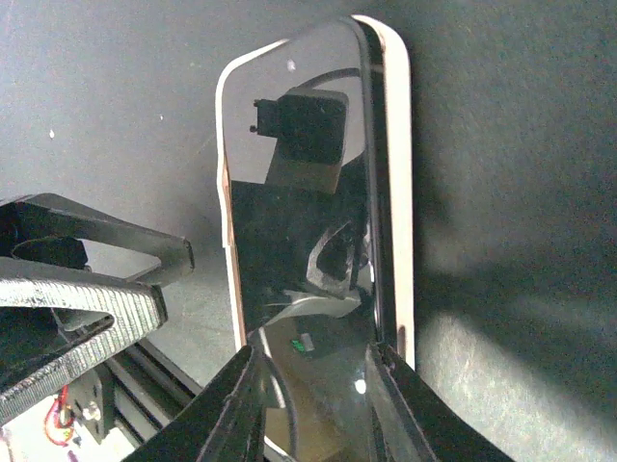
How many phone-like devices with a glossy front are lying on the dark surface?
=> There is one phone-like device on the dark surface.
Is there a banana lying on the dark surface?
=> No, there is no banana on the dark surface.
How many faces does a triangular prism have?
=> A triangular prism has five faces.
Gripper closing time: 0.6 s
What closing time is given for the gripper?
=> 0.6 seconds
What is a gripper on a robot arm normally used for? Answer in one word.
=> Grasping
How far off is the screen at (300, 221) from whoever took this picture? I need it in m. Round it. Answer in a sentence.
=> Seen from the camera, the screen at (300, 221) lies at a depth of 0.12 m.
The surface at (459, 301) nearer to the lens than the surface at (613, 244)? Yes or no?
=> No.
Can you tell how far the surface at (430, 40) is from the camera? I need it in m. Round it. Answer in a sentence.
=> Measured from the camera, the surface at (430, 40) is 0.10 m away.
